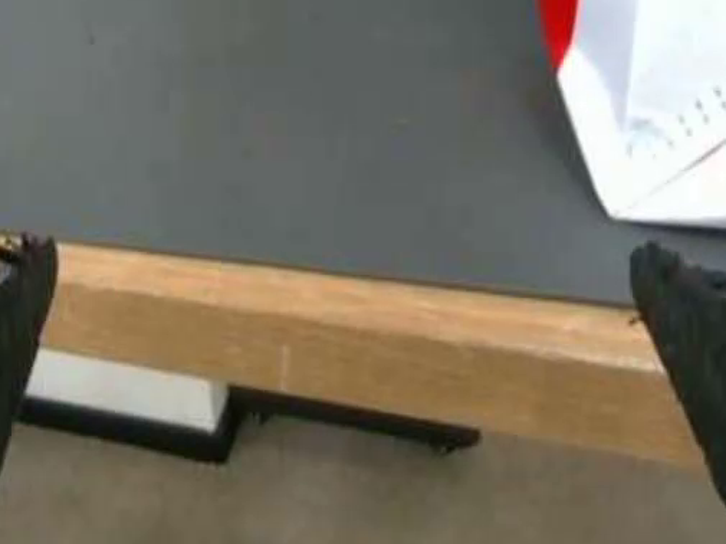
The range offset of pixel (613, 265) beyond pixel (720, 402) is 12 cm.
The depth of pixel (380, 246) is 23 cm.
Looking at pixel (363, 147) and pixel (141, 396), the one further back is pixel (141, 396).
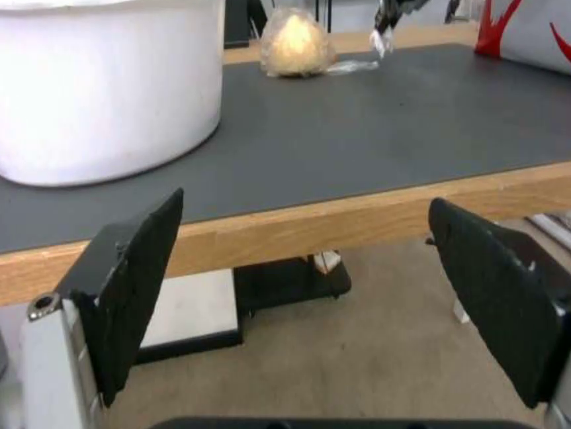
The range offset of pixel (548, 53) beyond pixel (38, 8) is 21 cm.
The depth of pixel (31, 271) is 20 cm.
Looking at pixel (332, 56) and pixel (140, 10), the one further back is pixel (332, 56).
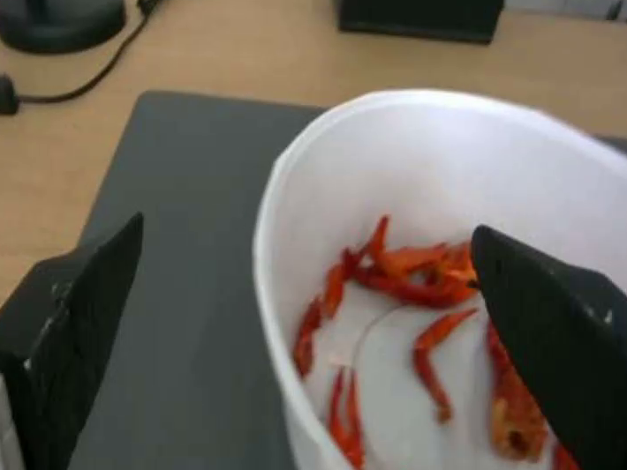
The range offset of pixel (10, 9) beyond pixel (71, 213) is 13 cm.
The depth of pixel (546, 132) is 27 cm.
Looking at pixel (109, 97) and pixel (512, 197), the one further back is pixel (109, 97).
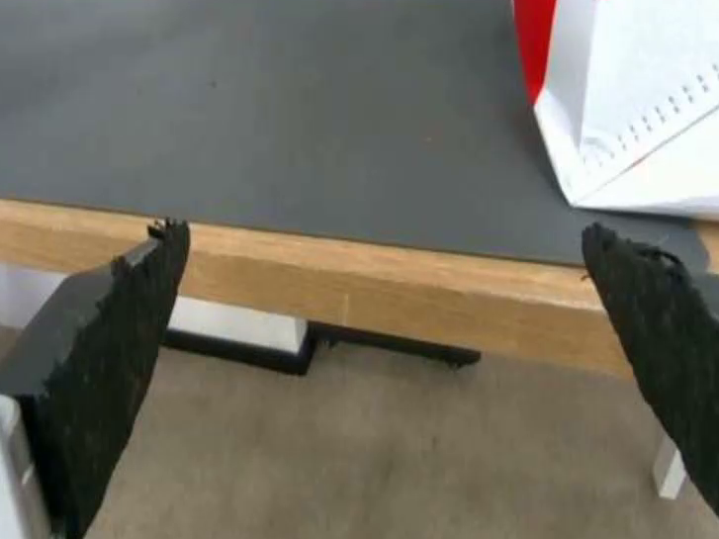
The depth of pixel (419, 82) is 34 cm.
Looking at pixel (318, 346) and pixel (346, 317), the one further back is pixel (318, 346).
